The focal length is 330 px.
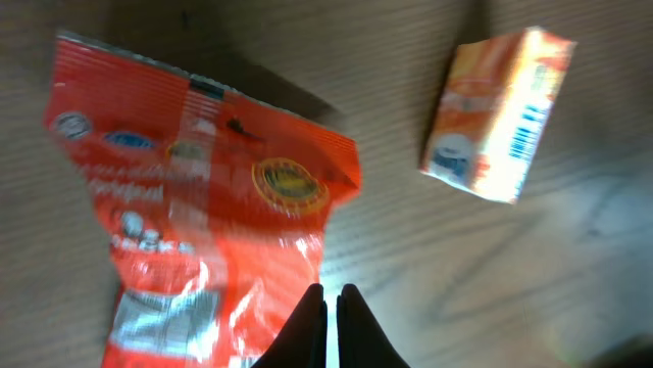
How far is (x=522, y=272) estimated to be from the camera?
0.241 m

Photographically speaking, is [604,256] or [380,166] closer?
[380,166]

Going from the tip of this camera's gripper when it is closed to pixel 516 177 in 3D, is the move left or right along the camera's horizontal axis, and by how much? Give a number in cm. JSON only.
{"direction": "right", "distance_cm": 8.5}

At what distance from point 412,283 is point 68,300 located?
7.43 inches

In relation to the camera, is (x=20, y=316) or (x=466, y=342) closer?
(x=20, y=316)

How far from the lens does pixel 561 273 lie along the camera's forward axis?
0.254 m

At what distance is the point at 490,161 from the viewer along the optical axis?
0.473ft

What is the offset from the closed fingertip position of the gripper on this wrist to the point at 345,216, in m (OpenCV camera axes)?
(0.010, -0.016, 0.093)

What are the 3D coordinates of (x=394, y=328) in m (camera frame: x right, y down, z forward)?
(0.043, 0.096, 0.220)

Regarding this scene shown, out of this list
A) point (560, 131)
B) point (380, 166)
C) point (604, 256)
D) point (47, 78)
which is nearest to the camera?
point (47, 78)

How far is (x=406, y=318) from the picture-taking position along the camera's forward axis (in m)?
0.221

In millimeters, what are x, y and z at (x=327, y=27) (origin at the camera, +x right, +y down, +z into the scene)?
(-1, -76, 159)

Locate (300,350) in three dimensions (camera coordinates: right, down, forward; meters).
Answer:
(-0.005, 0.031, 0.062)

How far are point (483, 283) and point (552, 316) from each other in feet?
0.283

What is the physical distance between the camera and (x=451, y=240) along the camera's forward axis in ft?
0.706

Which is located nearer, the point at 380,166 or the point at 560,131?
the point at 380,166

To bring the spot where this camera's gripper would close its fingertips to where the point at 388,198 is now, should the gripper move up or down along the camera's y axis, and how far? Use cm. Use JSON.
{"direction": "up", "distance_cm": 2.6}

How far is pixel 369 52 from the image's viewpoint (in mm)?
169

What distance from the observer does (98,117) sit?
9.9cm

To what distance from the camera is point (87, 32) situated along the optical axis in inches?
5.26

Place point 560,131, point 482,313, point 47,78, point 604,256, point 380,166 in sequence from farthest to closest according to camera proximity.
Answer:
point 604,256 > point 482,313 > point 560,131 > point 380,166 > point 47,78

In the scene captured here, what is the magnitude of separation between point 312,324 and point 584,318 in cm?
31.2

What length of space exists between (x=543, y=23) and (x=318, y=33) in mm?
137

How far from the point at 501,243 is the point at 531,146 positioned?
105mm

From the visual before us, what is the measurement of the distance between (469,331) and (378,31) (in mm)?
215

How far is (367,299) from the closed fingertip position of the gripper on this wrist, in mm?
122

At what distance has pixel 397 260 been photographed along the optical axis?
207 millimetres
